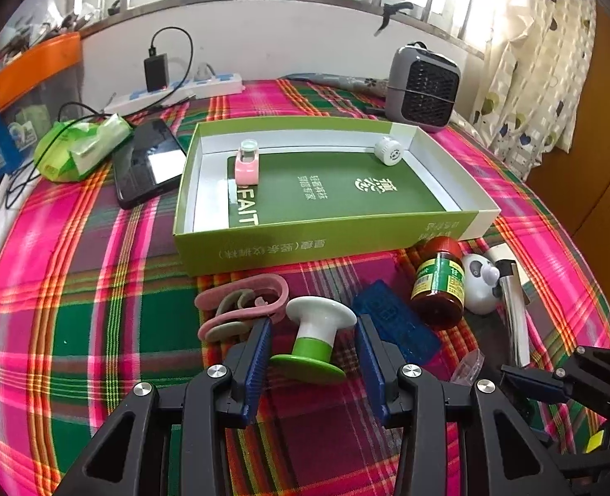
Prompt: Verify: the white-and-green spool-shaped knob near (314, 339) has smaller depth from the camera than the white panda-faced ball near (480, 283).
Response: yep

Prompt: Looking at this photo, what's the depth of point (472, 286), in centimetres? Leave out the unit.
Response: 14.0

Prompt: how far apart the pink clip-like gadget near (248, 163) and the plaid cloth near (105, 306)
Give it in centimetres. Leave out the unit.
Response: 14.2

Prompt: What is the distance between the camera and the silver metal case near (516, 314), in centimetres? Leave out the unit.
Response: 12.0

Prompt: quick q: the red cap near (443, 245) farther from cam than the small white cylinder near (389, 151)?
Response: nope

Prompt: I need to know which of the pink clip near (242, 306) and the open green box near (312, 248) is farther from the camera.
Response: open green box

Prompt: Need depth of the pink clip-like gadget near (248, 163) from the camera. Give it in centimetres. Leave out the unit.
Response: 18.1

